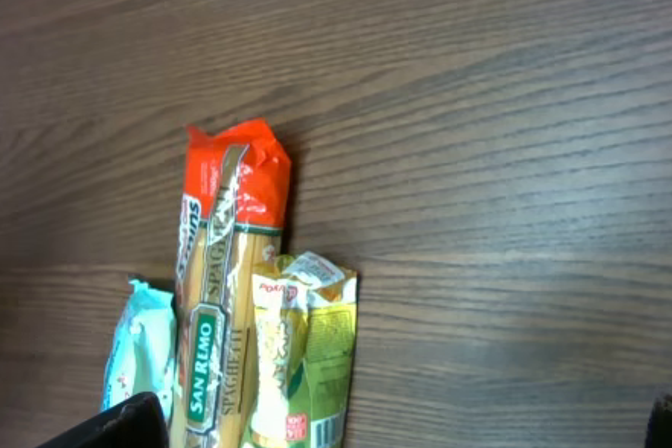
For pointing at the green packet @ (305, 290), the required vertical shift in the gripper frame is down.
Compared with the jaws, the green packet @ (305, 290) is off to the left.
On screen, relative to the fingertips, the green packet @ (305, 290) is higher.
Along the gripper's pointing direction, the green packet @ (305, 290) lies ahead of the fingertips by 0.18 m.
